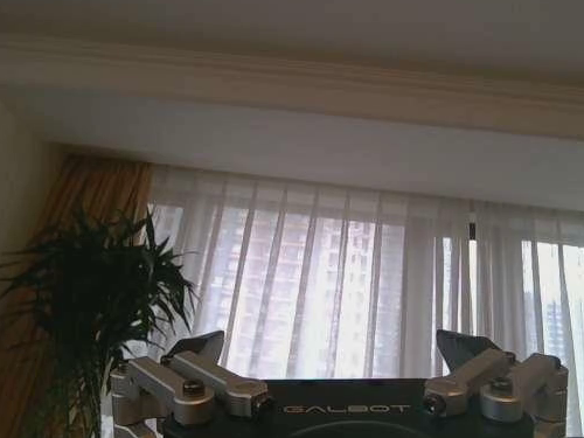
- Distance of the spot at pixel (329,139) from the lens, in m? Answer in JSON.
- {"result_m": 2.155}
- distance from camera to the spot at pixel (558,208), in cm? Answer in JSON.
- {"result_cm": 251.2}
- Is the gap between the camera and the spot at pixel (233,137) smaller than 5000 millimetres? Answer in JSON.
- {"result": true}
